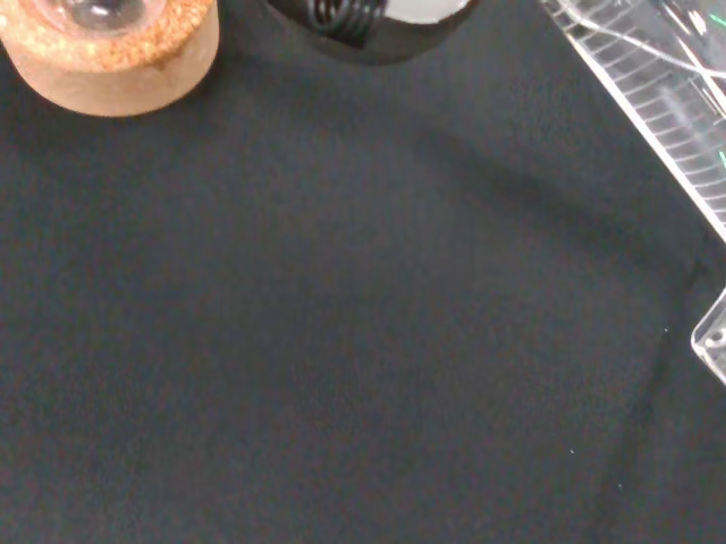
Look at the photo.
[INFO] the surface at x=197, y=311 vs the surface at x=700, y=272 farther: surface at x=700, y=272
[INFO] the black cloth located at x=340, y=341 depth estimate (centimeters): 24.4
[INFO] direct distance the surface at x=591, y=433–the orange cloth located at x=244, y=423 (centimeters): not found
